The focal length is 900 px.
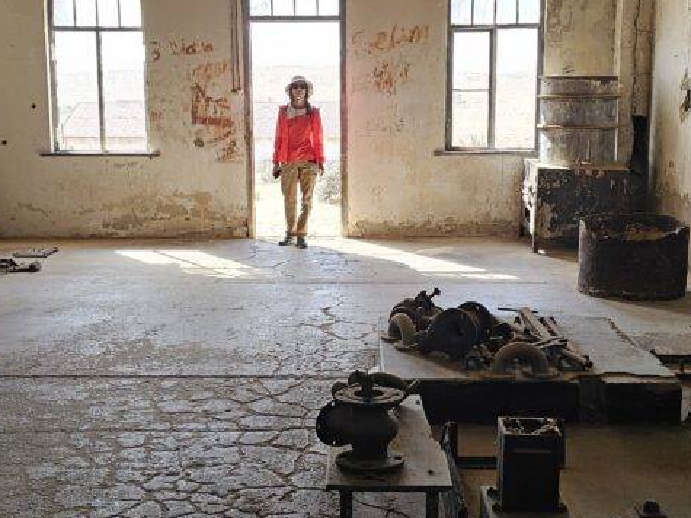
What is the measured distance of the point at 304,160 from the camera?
9627 millimetres

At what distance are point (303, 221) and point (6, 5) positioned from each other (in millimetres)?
4102

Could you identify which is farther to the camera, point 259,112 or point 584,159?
point 259,112

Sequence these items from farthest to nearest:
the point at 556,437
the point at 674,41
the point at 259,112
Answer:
the point at 259,112 > the point at 674,41 > the point at 556,437

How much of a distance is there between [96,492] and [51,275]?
4.81 metres

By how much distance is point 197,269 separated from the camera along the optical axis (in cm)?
841

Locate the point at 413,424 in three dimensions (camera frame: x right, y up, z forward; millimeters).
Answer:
(263, -636, 3504)

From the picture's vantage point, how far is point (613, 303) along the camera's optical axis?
7.05 metres

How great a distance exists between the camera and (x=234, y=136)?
10.2 m

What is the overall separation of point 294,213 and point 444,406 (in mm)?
5792

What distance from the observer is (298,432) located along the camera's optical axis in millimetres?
4312

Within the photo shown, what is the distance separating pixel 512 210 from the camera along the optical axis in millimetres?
10378

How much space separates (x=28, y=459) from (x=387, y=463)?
1.83m

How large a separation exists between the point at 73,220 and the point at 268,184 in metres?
5.19

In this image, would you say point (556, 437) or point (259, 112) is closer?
point (556, 437)

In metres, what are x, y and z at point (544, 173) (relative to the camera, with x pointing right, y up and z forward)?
(2.02, 0.86, 9.19)

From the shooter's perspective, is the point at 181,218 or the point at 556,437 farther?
the point at 181,218

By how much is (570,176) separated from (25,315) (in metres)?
5.42

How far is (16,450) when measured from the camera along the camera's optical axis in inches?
163

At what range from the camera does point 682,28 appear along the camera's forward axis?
8.75 m

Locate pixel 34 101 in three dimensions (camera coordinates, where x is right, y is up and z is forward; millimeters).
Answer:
(-3515, 1781, 10125)

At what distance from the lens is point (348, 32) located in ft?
32.9

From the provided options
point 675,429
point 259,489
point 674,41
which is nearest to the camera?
point 259,489
